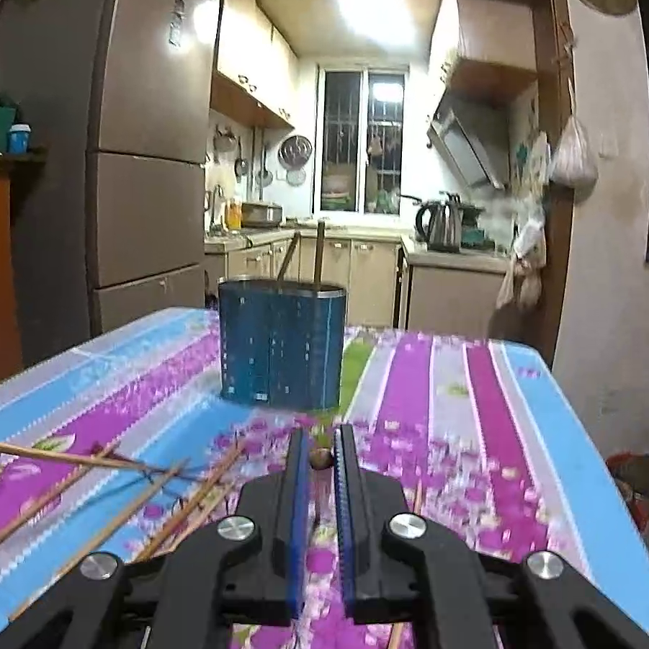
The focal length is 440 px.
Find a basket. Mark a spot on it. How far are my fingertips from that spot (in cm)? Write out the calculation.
Where the fingertips would meet: pixel (326, 458), depth ~ 12.9 cm
Basket: pixel (282, 332), depth ~ 48.3 cm
Forward = object depth - fingertip depth = 48.3 - 12.9 = 35.4 cm
Right of the fingertips ~ -4.5 cm
Down from the fingertips ~ -4.1 cm
Distance = sqrt(forward**2 + right**2 + down**2) = sqrt(35.4**2 + (-4.5)**2 + (-4.1)**2) = 35.9 cm
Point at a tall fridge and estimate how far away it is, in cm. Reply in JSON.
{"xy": [101, 52], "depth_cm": 84.7}
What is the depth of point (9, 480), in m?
0.325
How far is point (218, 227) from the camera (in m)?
2.934
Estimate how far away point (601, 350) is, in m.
1.477
